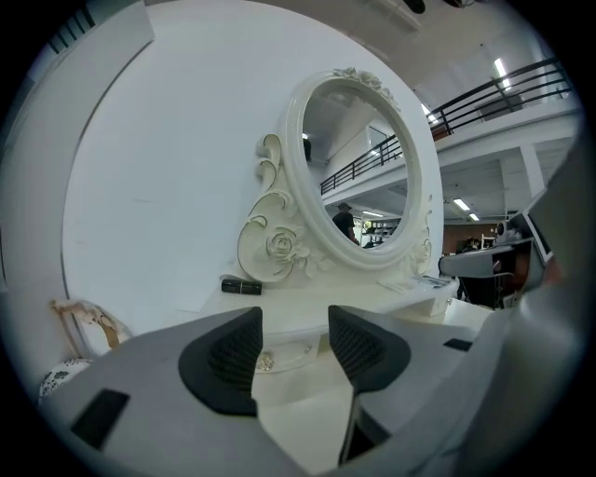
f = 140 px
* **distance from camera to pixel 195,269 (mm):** 256
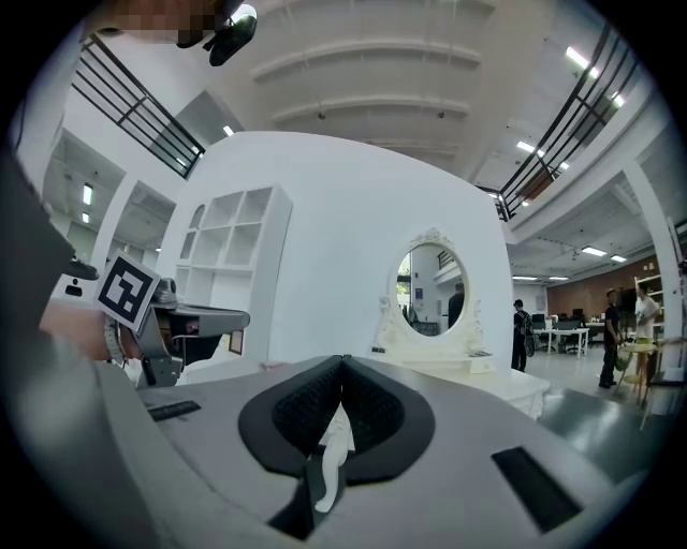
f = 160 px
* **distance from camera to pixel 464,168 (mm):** 3774
